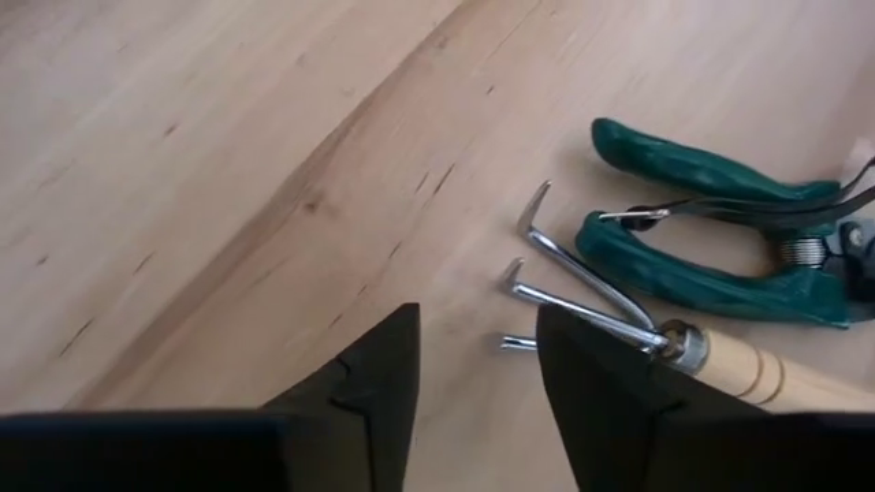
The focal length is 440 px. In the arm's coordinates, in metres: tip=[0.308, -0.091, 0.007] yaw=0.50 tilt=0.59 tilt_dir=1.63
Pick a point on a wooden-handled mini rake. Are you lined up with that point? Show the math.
Wooden-handled mini rake: at (682, 347)
Spot straight below the gripper: (461, 327)
Error right in the picture: about 0.063 m
Error up in the picture: about -0.006 m
Picture right, in the arm's axes = (cos(yaw), sin(yaw)) = (cos(0.50), sin(0.50)) = (0.878, 0.479)
Picture up, in the arm's axes = (-sin(yaw), cos(yaw)) = (-0.479, 0.878)
Move = error right * picture right + error up * picture up = 0.063 * (0.878, 0.479) + (-0.006) * (-0.479, 0.878) = (0.058, 0.025) m
Goal = tip + move = (0.308, -0.091) + (0.058, 0.025) = (0.366, -0.066) m
Distance to move = sqrt(0.058^2 + 0.025^2) = 0.063 m
Lined up (within 0.02 m)? 0.063 >= 0.02, so no
